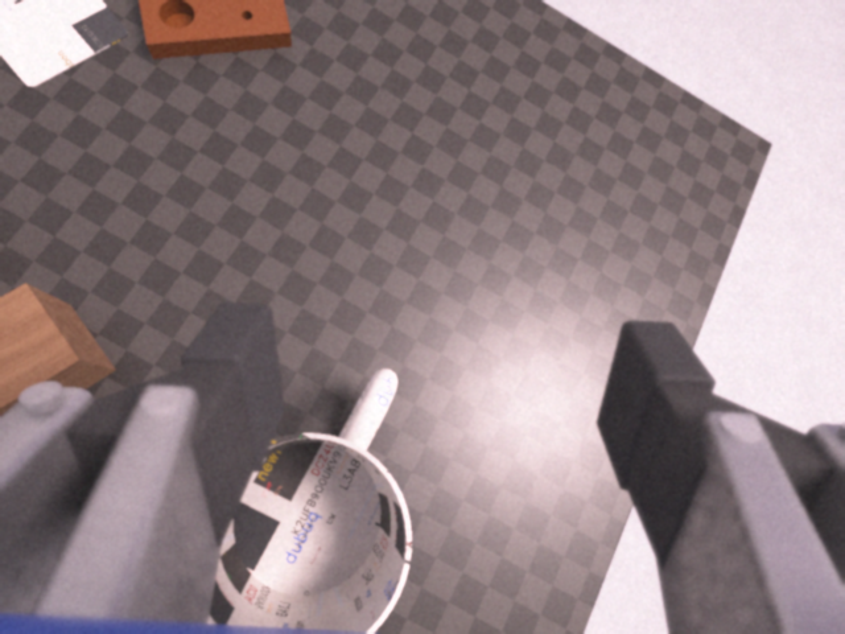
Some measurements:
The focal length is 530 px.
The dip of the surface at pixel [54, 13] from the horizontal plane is 0°.
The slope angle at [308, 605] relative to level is 85°.
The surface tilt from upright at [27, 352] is 90°.
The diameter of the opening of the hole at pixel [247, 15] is 6 mm.
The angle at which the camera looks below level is 74°.
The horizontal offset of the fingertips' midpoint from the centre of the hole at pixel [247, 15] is 205 mm.
